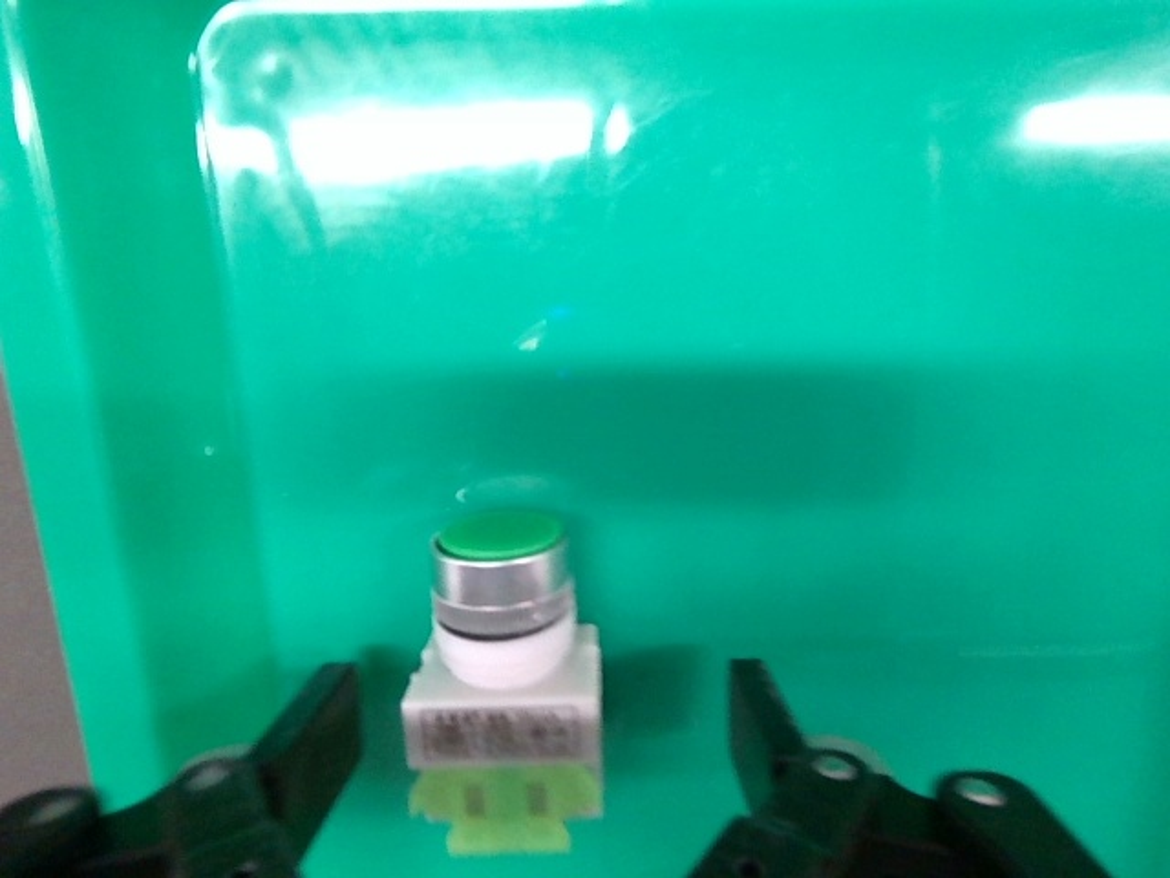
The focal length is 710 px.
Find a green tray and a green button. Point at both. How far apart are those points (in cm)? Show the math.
Green tray: at (777, 293), depth ≈ 14.0 cm
Green button: at (514, 535), depth ≈ 13.9 cm
Difference across the image ≈ 7.1 cm
Depth difference = 14.0 - 13.9 = 0.1 cm
Distance = sqrt(difference across the image^2 + depth difference^2) = sqrt(7.1^2 + 0.1^2) = 7.1 cm
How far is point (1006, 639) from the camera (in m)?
0.158
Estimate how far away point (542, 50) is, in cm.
13.0
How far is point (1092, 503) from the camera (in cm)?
15.1
